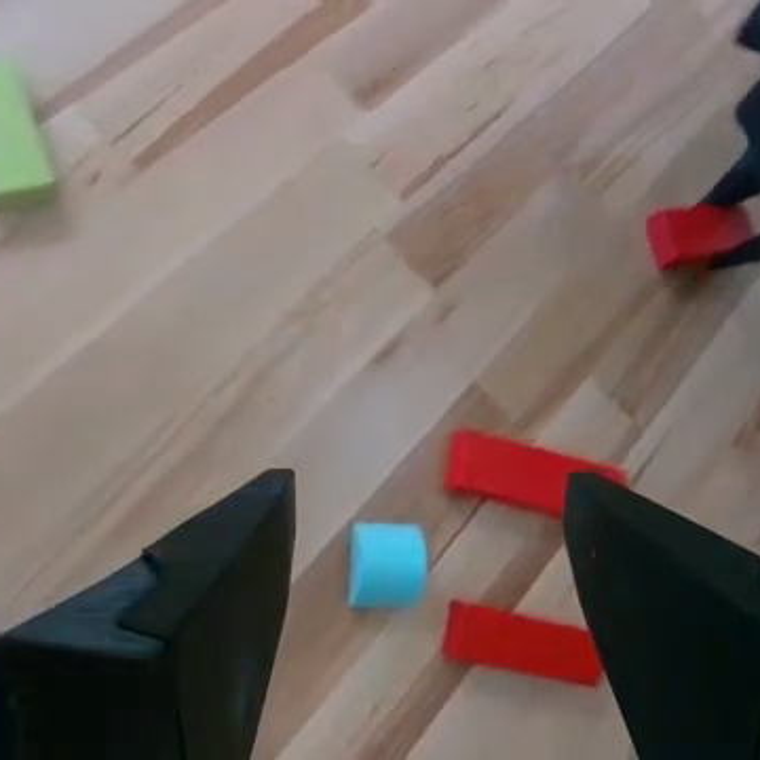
[request] Which way, right or left, should the robot turn its wrist to bring the red block at pixel column 499, row 640 to the middle of the picture?
[A] right
[B] left
[reply] A
[request] Would a gripper entering from the right border of the photo reach the red block at pixel column 499, row 640 sooner than one entering from the left border?
[A] no
[B] yes
[reply] B
[request] Which way, right or left, should a helper shove the red bar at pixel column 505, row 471, as seen by the camera, so the gap between it and the gripper grows?
[A] left
[B] right
[reply] B
